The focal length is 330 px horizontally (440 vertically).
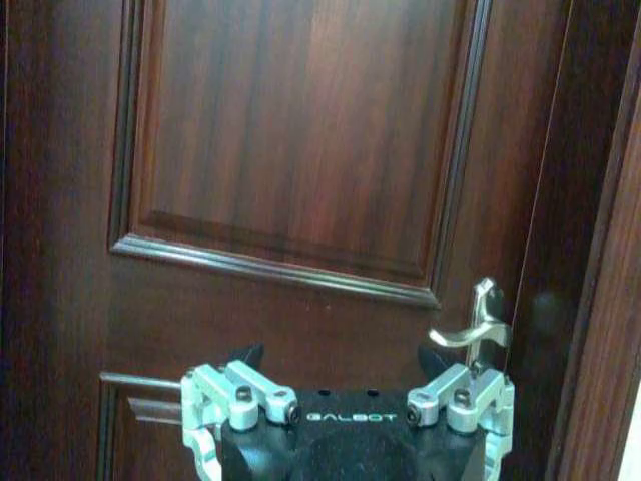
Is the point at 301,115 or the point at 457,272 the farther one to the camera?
the point at 457,272

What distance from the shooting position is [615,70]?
1.239ft

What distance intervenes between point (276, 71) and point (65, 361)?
389 millimetres

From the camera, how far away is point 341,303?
446 mm

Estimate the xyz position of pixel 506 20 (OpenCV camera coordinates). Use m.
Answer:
(0.238, -0.224, 0.432)

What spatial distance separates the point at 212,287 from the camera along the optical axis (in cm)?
42.6

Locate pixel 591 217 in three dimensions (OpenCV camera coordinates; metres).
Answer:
(0.312, -0.024, 0.384)

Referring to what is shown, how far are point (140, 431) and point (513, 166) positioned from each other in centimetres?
57.8

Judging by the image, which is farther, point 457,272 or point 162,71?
point 457,272

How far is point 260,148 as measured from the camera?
0.417 m

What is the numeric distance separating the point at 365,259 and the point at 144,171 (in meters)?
0.295

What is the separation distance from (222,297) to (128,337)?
128 millimetres

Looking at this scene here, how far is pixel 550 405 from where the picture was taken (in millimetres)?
404

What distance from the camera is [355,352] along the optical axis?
0.455m

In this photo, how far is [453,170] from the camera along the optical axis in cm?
44.5

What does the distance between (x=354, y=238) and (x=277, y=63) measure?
0.195 meters

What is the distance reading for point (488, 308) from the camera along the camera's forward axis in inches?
18.10

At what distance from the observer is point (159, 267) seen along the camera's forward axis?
0.416 meters

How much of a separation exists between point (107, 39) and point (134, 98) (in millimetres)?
56

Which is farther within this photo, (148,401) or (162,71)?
(148,401)

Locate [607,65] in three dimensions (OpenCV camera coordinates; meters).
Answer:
(0.332, -0.159, 0.386)
